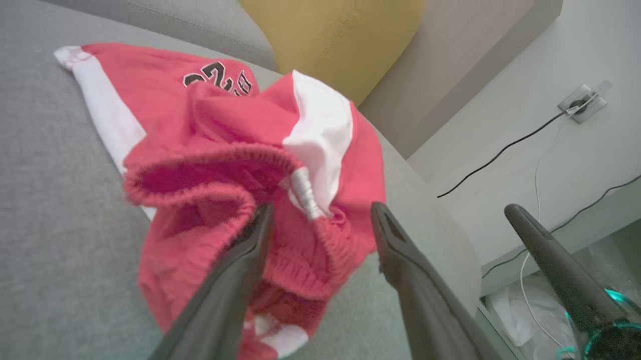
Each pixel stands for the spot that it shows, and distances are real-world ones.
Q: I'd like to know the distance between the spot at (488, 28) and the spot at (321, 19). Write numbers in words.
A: Four hundred sixty-one millimetres.
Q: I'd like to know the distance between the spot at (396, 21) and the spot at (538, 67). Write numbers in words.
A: Five hundred thirty millimetres.
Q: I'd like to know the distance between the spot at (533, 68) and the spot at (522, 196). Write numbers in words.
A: Four hundred forty-one millimetres.
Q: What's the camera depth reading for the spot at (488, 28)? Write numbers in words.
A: Six hundred forty millimetres.
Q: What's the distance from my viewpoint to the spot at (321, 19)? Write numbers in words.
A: Five hundred seventy-two millimetres.
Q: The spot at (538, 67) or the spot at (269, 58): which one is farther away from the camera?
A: The spot at (538, 67).
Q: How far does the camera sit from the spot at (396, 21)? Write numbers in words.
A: Six hundred seventy-two millimetres.
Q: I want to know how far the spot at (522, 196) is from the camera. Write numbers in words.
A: Eight hundred sixty-five millimetres.
